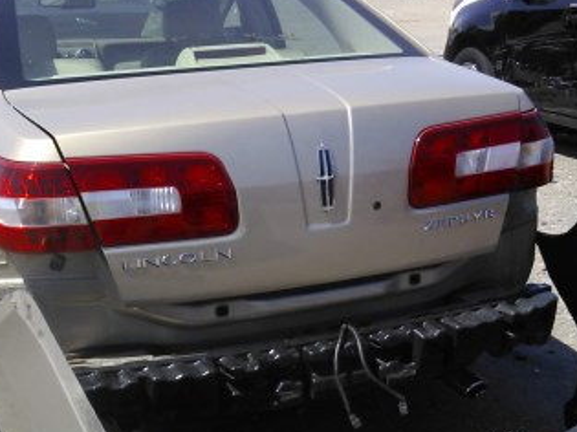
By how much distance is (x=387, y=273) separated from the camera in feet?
9.67

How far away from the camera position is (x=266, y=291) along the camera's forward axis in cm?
278

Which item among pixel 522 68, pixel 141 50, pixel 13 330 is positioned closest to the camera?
pixel 13 330

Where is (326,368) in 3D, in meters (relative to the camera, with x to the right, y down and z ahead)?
(0.11, 0.42, 2.72)

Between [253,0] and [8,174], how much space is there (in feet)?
5.54

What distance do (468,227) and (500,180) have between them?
0.61 ft

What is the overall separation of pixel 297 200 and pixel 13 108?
0.87 m

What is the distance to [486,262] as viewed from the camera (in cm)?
317

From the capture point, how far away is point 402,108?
9.51 ft

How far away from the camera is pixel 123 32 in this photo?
144 inches

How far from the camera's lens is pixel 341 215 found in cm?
278

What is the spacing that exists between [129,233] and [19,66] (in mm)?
934

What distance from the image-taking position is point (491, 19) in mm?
8236

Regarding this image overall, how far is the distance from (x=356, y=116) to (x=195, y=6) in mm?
1241

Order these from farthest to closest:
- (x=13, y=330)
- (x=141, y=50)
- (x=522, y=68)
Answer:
(x=522, y=68) > (x=141, y=50) > (x=13, y=330)

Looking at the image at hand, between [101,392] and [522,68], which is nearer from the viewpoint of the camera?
[101,392]

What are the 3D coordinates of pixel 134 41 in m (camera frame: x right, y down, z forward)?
(-0.56, -0.63, 3.64)

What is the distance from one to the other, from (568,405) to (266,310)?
1.28 m

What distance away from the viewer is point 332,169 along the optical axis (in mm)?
2761

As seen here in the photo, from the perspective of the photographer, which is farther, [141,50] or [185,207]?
[141,50]

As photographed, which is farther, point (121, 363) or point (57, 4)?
point (57, 4)

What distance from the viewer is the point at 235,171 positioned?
8.72 feet

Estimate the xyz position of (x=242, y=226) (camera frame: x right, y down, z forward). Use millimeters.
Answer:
(-123, 27, 2661)
